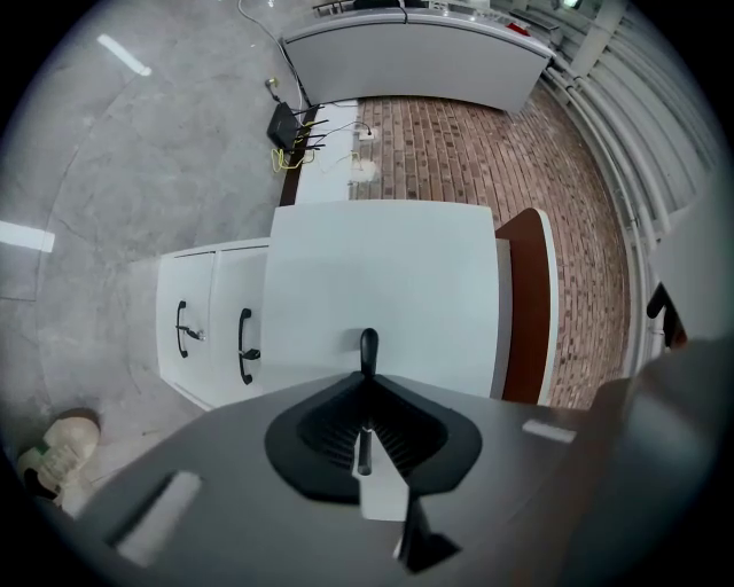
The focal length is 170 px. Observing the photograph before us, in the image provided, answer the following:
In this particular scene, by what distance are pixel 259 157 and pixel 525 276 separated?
981mm

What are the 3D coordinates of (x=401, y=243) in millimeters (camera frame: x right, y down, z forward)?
(27, -37, 129)

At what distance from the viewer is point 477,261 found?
12.5 centimetres

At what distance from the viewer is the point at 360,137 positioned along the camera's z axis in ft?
2.676

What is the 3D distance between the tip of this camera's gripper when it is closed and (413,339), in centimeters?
3.5

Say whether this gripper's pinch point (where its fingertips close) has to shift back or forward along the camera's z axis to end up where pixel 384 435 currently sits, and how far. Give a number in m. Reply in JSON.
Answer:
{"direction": "back", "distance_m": 0.026}

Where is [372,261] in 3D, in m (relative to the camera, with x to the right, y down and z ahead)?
(0.004, -0.023, 0.128)

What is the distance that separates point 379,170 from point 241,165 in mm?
643

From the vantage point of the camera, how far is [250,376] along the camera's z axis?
218mm

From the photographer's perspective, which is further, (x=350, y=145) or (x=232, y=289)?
(x=350, y=145)

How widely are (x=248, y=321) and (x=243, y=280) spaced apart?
2.53 inches

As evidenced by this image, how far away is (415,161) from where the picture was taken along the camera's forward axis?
0.769 meters

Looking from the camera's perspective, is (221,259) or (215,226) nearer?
(221,259)

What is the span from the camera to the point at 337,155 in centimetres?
80.6

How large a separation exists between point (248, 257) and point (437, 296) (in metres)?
0.269

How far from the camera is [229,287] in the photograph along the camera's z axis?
238 millimetres

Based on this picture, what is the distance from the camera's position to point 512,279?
16.3 cm

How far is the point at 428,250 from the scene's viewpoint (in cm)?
12.8

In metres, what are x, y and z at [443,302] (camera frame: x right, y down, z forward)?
(0.058, 0.008, 0.126)

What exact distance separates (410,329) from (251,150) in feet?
2.998

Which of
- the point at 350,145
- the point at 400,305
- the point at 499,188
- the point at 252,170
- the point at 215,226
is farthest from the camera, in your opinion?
the point at 350,145

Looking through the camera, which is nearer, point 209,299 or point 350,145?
point 209,299

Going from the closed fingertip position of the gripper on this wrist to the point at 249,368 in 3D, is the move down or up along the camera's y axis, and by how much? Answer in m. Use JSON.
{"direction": "down", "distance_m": 0.063}

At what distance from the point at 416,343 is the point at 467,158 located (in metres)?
1.112

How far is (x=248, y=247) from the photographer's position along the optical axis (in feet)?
0.775

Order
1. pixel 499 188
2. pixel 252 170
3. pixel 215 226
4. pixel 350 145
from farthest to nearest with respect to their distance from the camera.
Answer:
1. pixel 350 145
2. pixel 499 188
3. pixel 252 170
4. pixel 215 226

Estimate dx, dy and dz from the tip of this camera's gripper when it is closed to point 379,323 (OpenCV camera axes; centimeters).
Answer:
(0.1, -3.0, 1.5)
